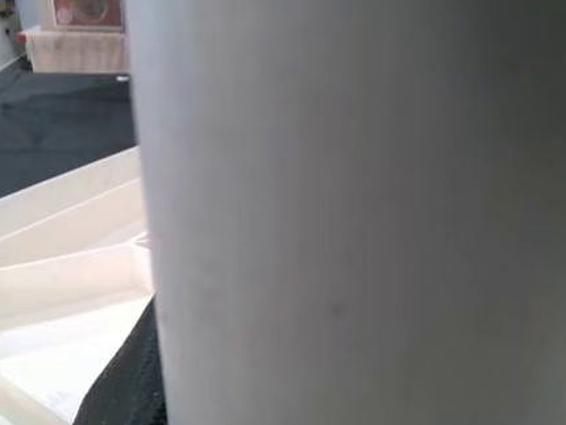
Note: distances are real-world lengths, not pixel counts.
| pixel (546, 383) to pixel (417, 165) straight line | 2.9 centimeters |
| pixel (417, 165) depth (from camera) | 4.9 centimeters |
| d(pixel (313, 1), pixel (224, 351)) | 3.8 centimeters |
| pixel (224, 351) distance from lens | 6.0 centimeters |
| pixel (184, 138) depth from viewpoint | 5.6 centimeters |
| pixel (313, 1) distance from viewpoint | 4.6 centimeters |
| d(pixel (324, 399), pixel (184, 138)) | 3.2 centimeters |
